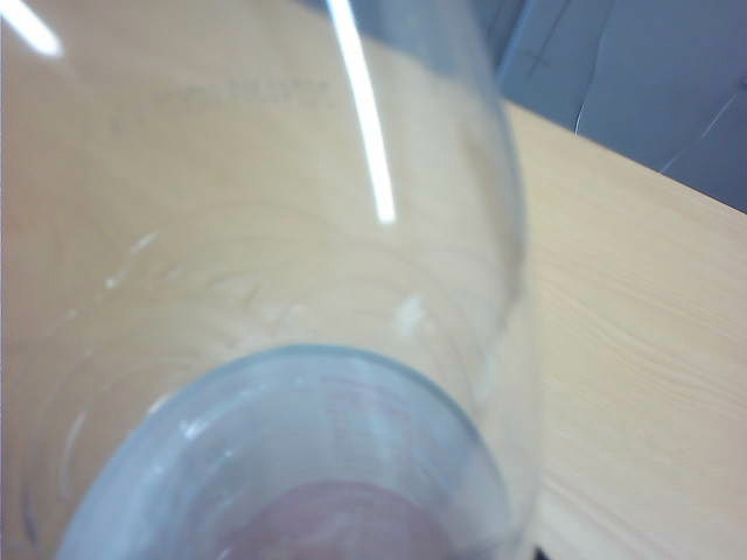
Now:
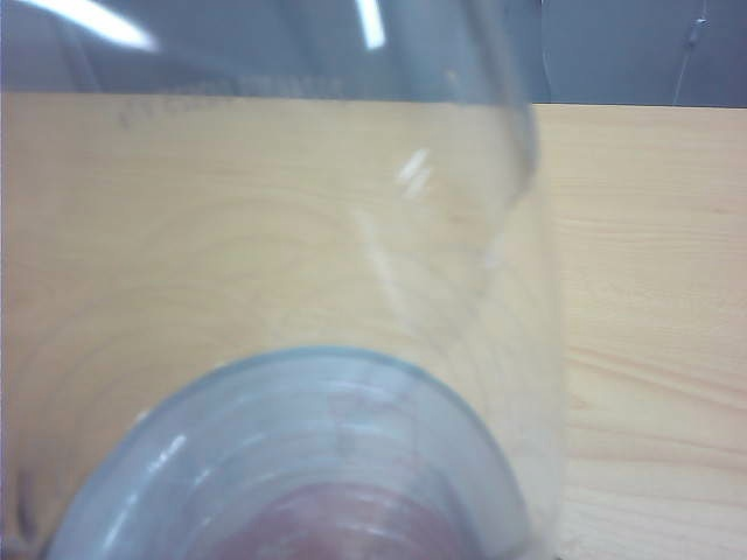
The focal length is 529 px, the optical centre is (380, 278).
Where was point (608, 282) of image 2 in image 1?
[637, 427]
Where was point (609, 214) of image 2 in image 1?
[653, 334]
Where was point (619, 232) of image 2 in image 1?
[658, 363]
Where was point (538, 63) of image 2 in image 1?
[593, 39]
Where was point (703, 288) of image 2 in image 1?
[719, 466]
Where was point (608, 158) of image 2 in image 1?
[665, 256]
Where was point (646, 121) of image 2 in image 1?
[708, 220]
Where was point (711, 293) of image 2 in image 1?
[725, 475]
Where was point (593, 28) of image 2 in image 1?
[660, 27]
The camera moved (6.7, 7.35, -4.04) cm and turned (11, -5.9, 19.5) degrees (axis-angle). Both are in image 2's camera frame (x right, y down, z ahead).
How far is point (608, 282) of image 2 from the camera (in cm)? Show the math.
In image 1: (637, 427)
Lens distortion: small
Without the rotation = (637, 427) rotated by (-11, 5.9, -19.5) degrees = (785, 436)
Parallax in x = 785 - 608 = 177 px
Pixels from centre = 785 - 380 = 405 px
Depth = (focal length * move right - pixels from centre * move ahead) / parallax = (529 * 6.7 - 405 * (-4.04)) / 177 = (3544.3 - (-1636.2)) / 177 = 5180.5 / 177 = 29.3 cm
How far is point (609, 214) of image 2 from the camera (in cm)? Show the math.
In image 1: (653, 334)
Lens distortion: small
Without the rotation = (653, 334) rotated by (-11, 5.9, -19.5) degrees = (754, 331)
Parallax in x = 754 - 609 = 145 px
Pixels from centre = 754 - 380 = 374 px
Depth = (focal length * move right - pixels from centre * move ahead) / parallax = (529 * 6.7 - 374 * (-4.04)) / 145 = (3544.3 - (-1510.96)) / 145 = 5055.26 / 145 = 34.9 cm
